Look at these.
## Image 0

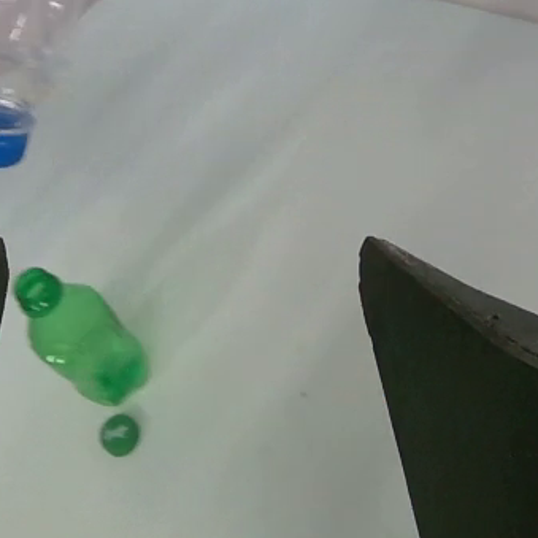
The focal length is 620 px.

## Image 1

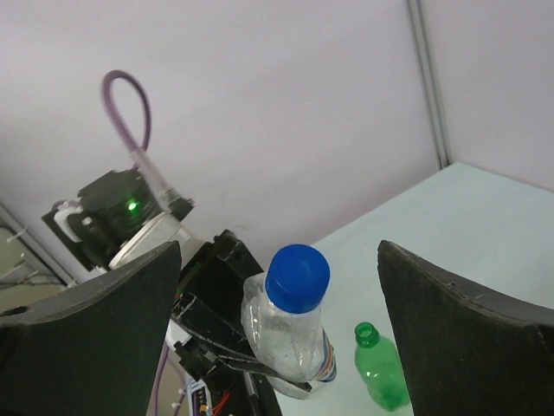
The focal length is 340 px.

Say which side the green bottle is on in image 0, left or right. left
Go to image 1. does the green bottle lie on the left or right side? right
